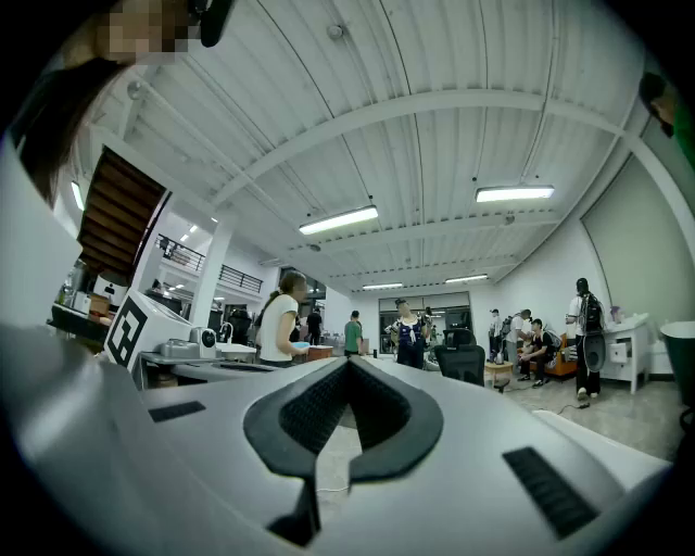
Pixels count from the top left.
Prompt: What's the distance from my viewpoint to point (297, 185) (m)? Roughly is fine.
Response: The depth of point (297, 185) is 2.0 m.

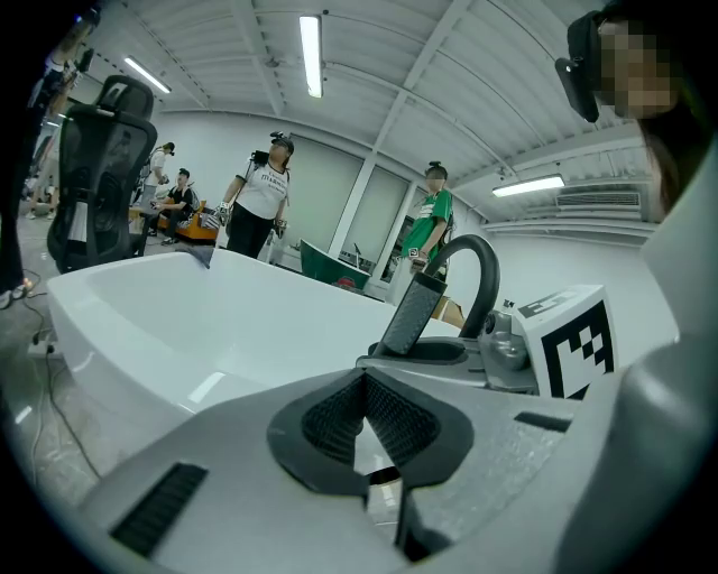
Prompt: What's the distance from my viewpoint to point (273, 187) (m)? Roughly is fine.
Response: The depth of point (273, 187) is 1.2 m.

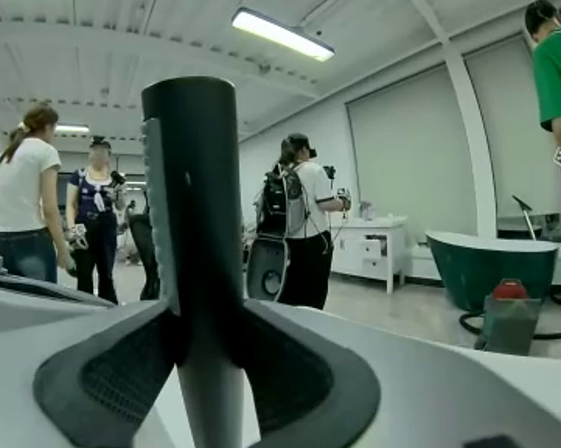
Prompt: What's the distance from my viewpoint to point (2, 246) (m)? Roughly is fine.
Response: The depth of point (2, 246) is 0.6 m.

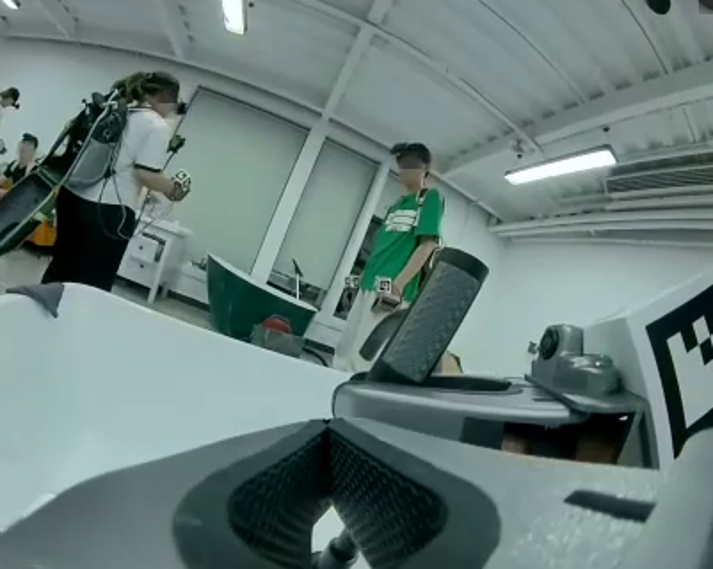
Prompt: What's the distance from my viewpoint to point (349, 75) (m)? Roughly is fine.
Response: The depth of point (349, 75) is 2.3 m.

